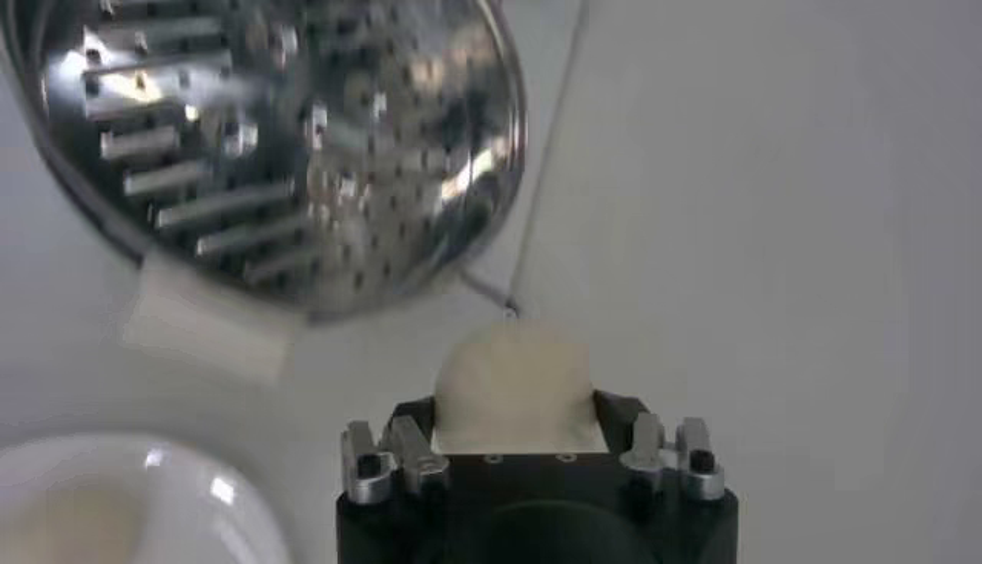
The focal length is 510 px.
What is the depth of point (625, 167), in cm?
55.6
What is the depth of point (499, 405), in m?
0.222
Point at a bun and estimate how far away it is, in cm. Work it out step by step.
Location: (514, 388)
Opposite edges: (435, 388), (591, 385)
Size in pixels = √((591 - 435)² + (388 - 385)²) = 156 px
Real size ≈ 7.1 cm
Depth = focal length × real size / size in pixels = 510 × 7.1 / 156 = 23.2 cm
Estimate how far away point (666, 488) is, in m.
0.153
